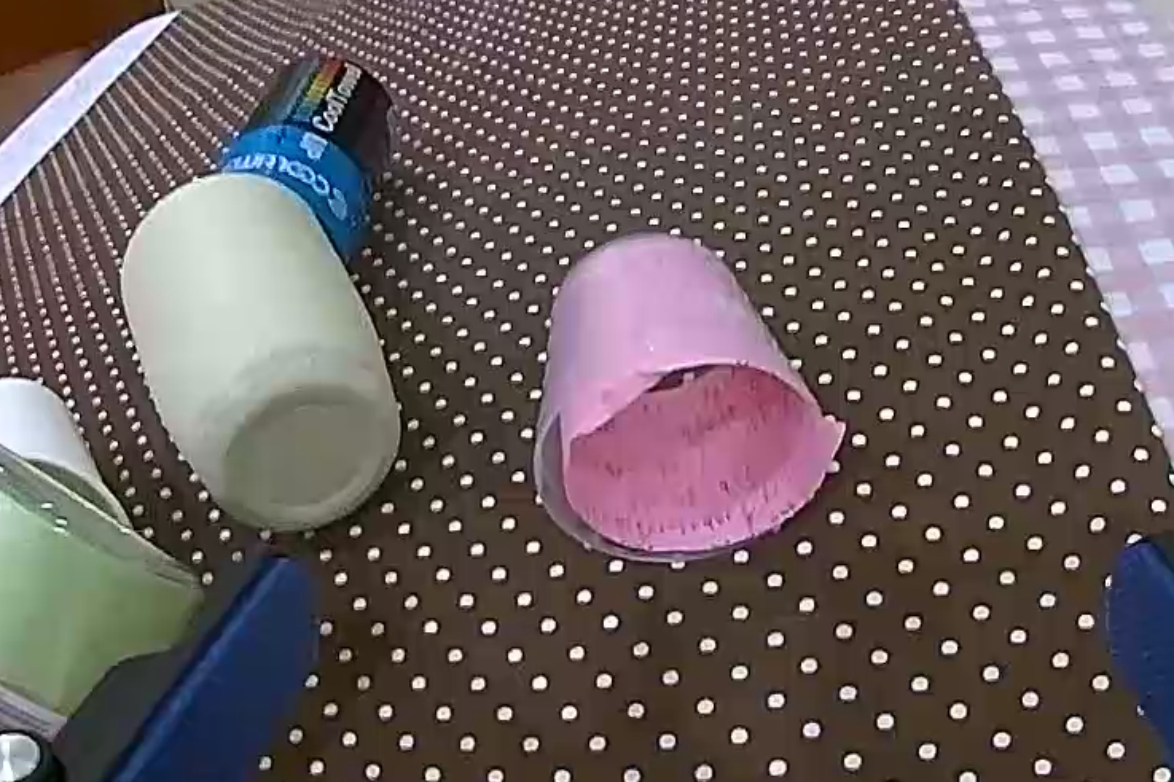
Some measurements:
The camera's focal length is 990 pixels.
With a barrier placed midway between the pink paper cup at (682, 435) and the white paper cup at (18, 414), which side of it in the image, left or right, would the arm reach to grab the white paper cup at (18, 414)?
left

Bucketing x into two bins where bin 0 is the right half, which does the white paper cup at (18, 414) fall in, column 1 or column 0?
column 1

